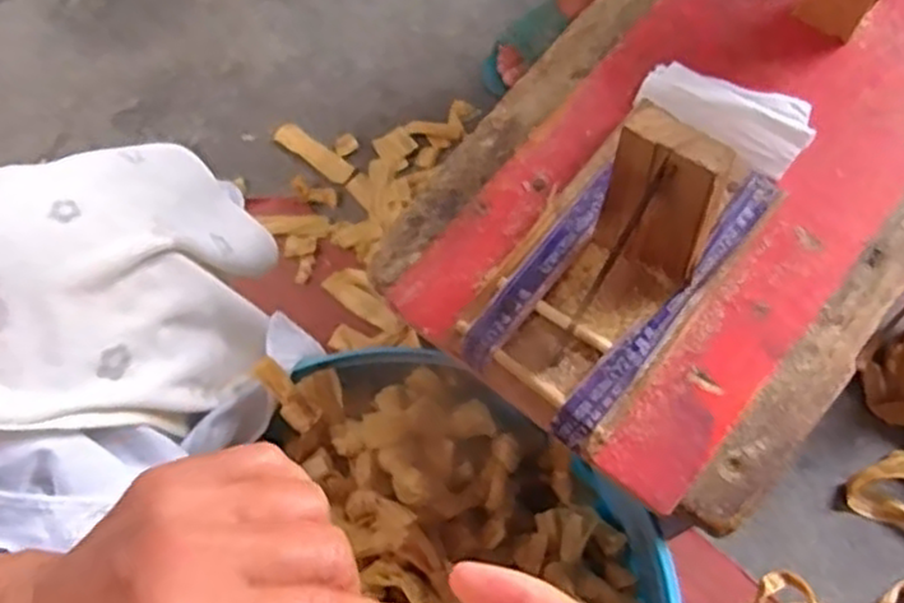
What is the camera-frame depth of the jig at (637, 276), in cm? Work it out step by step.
Edges: (714, 139), (512, 399)
Real size across the view ~ 14.1 cm
Size in pixels = sqrt((714 - 512)**2 + (399 - 139)**2) = 329 px
Focal length ~ 800 px
Depth = focal length * real size / size in pixels = 800 * 14.1 / 329 = 34.3 cm
